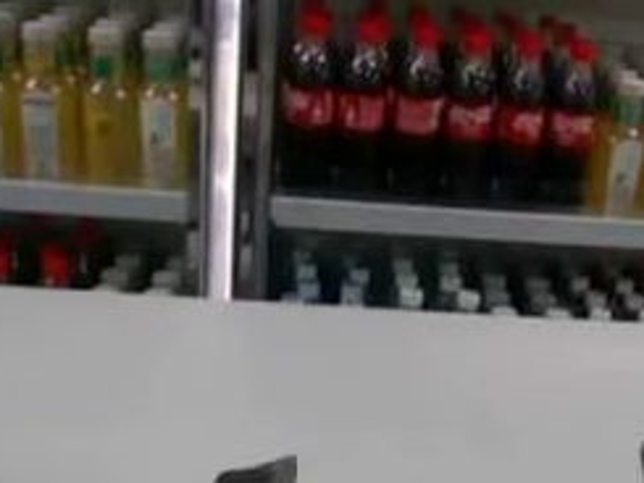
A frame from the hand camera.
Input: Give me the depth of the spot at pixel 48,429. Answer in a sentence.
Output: The spot at pixel 48,429 sits 48 cm from the camera.
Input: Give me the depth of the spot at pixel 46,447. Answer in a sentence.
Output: The spot at pixel 46,447 sits 46 cm from the camera.
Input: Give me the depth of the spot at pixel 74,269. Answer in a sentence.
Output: The spot at pixel 74,269 sits 125 cm from the camera.
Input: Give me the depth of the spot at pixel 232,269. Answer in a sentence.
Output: The spot at pixel 232,269 sits 109 cm from the camera.
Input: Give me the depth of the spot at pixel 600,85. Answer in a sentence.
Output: The spot at pixel 600,85 sits 121 cm from the camera.
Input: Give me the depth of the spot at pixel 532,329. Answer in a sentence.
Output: The spot at pixel 532,329 sits 64 cm from the camera.
